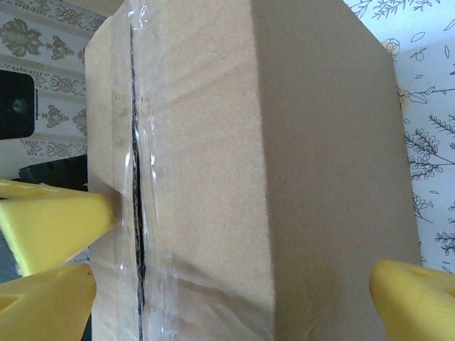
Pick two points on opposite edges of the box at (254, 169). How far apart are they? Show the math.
Real size ≈ 19.3 cm
Endpoints: (89, 174), (407, 166)
Size in the image = √((407 - 89)² + (174 - 166)²) = 318 px
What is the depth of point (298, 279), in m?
0.073
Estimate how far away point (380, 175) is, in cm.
13.9
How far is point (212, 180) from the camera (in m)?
0.081
